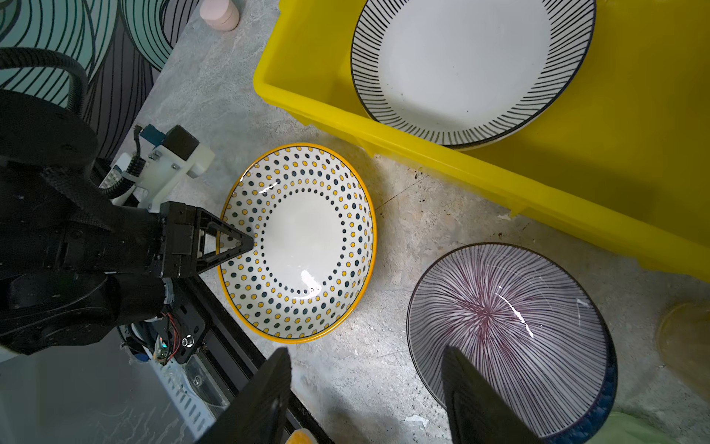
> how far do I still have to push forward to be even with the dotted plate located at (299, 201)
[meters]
0.224 meters
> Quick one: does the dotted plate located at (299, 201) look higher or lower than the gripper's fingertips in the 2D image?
Higher
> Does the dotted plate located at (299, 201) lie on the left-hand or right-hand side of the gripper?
Left
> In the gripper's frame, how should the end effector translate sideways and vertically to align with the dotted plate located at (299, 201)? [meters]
0.077 meters left and 0.033 meters down
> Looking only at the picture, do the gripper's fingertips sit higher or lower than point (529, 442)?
Higher
